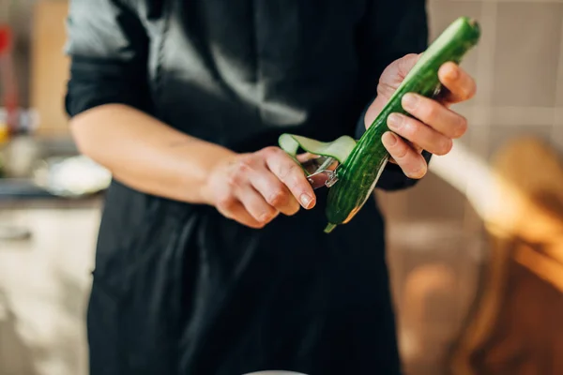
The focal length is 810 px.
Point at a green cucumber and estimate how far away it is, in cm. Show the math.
Location: (372, 144)
Edges: (325, 231), (465, 17)
Apparent size = sqrt((465 - 325)**2 + (231 - 17)**2) = 256 px
Physical size ~ 24.1 cm
Distance from the camera = focal length * physical size / apparent size = 810 * 24.1 / 256 = 76.3 cm
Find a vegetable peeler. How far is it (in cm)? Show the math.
Location: (321, 172)
Edges: (303, 168), (335, 174)
Apparent size = sqrt((335 - 303)**2 + (174 - 168)**2) = 33 px
Physical size ~ 3.3 cm
Distance from the camera = focal length * physical size / apparent size = 810 * 3.3 / 33 = 81.0 cm
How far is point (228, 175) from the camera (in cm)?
91.8
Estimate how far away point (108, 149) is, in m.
1.081
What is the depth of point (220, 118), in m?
1.095
